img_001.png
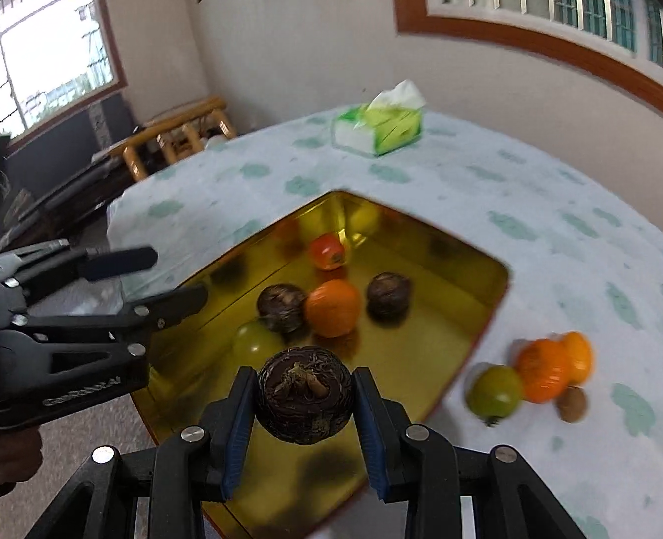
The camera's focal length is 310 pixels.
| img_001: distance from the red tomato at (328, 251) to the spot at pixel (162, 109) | 276cm |
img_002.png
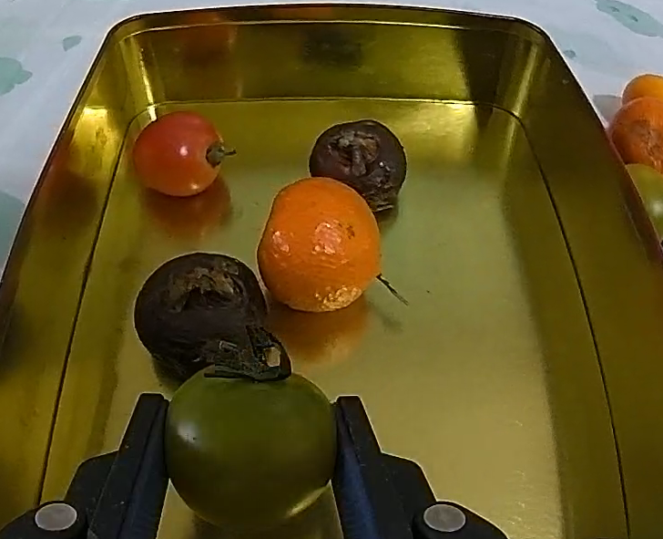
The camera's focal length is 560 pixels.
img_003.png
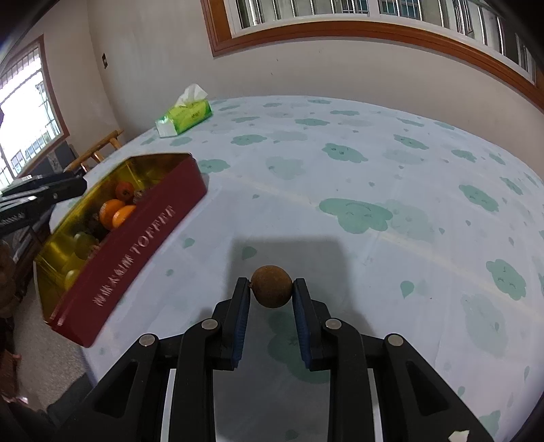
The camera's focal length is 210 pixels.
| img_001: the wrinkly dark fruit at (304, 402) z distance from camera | 10cm |
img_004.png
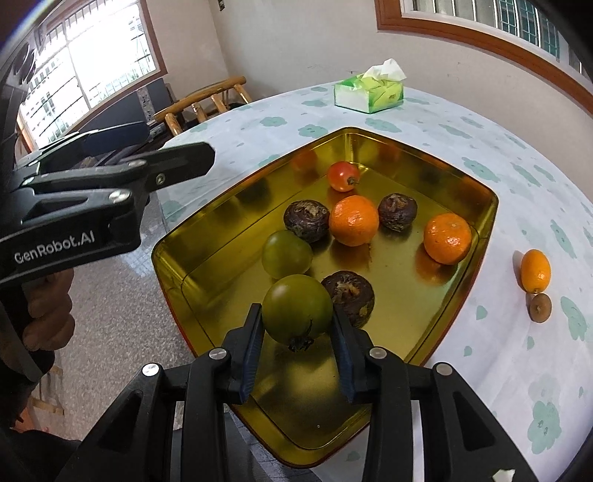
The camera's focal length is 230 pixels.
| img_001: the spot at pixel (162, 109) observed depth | 213cm |
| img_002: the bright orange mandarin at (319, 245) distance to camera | 15cm |
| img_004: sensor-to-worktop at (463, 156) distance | 25cm |
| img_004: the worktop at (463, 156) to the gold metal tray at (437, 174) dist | 16cm |
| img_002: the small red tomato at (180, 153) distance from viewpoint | 19cm |
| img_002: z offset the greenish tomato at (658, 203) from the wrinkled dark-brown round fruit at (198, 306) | 3cm |
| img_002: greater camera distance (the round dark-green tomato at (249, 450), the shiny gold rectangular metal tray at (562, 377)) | the shiny gold rectangular metal tray |
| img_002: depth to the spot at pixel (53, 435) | 15cm |
